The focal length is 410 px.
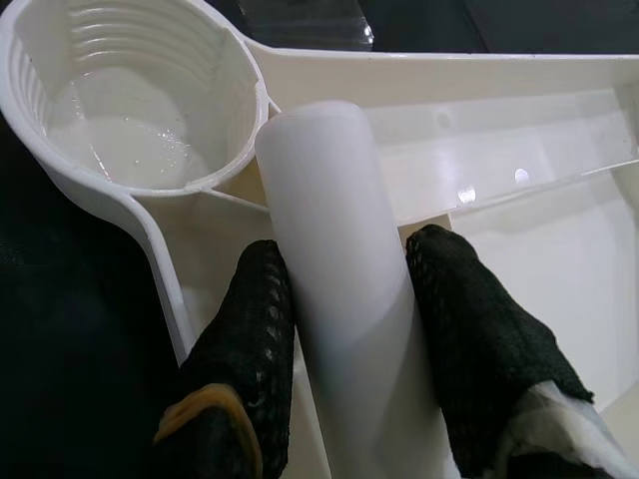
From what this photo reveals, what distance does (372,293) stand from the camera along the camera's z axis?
0.082 m

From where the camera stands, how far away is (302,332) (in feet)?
0.276

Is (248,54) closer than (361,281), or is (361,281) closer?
(361,281)

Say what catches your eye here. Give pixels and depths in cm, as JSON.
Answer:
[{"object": "white table leg", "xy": [335, 249], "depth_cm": 8.2}]

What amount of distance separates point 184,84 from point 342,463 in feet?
0.420

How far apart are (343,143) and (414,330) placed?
0.042 metres

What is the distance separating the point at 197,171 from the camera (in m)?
0.142

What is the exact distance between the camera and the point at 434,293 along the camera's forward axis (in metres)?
0.079

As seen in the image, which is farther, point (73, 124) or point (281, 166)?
point (73, 124)

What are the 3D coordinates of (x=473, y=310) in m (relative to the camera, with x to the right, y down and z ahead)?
(0.025, 0.012, 0.065)

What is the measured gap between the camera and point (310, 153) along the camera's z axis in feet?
0.276

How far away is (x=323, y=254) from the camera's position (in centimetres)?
8.3

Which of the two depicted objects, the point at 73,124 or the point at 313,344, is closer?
the point at 313,344

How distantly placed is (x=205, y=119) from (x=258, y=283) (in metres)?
0.084

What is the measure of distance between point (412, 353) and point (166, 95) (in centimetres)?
12.0

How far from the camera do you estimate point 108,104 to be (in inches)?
5.58

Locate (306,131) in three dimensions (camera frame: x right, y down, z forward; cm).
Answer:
(-0.3, -2.2, 8.6)

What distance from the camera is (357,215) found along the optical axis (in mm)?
83
